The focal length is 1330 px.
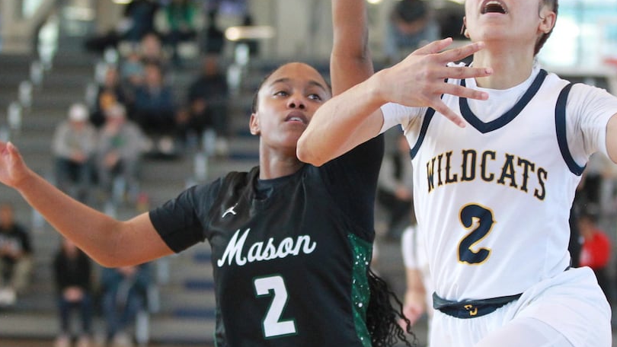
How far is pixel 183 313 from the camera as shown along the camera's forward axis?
52.6 ft

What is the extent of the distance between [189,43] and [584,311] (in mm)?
18177

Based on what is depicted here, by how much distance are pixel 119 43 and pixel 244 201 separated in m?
16.9

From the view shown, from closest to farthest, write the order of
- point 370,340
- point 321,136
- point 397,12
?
point 321,136 < point 370,340 < point 397,12

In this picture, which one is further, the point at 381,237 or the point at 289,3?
the point at 289,3

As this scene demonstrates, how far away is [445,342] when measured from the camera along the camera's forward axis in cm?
412

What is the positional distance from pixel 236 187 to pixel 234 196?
0.19 ft

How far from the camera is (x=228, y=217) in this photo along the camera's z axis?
3.94 meters

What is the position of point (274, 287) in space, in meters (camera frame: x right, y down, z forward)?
(-0.09, 0.32, 3.75)

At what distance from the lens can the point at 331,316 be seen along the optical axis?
374 cm

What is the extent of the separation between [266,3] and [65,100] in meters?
4.49

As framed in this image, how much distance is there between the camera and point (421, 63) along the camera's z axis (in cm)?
307

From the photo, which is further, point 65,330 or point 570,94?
point 65,330

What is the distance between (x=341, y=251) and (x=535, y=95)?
0.70 meters

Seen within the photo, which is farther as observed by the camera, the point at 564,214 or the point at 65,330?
the point at 65,330

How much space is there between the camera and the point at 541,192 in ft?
11.7

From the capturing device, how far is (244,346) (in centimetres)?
377

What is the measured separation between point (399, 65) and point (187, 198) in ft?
4.05

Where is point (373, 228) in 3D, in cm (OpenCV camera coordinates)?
(19, 16, 393)

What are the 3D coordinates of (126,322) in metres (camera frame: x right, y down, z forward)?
(-2.07, 1.69, 15.25)

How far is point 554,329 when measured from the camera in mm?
3387

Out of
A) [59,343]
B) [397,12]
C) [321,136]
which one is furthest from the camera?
[397,12]

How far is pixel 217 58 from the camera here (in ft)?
65.2
